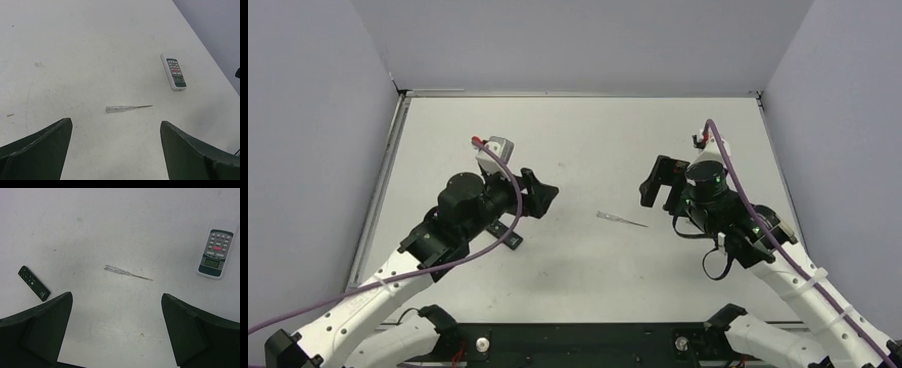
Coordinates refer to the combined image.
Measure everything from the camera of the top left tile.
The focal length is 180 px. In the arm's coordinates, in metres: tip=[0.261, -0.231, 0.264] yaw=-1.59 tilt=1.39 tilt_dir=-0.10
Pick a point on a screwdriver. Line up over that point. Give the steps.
Screwdriver: at (127, 109)
Spot straight below the gripper: (68, 166)
Gap right in the image ≈ 0.122 m
Gap up in the image ≈ 0.144 m
Image right, in the arm's axes = (cos(yaw), sin(yaw)) = (cos(-1.59), sin(-1.59)) = (-0.019, -1.000)
Image up, in the arm's axes = (-sin(yaw), cos(yaw)) = (1.000, -0.019)
Move = gap right × image right + gap up × image up = 0.122 × (-0.019, -1.000) + 0.144 × (1.000, -0.019) = (0.142, -0.125) m
New position = tip + move = (0.261, -0.231) + (0.142, -0.125) = (0.403, -0.356) m
Length of the move = √(0.142² + (-0.125)²) = 0.189 m
Lined up before the move (within 0.02 m)? 0.189 ≥ 0.02, so no
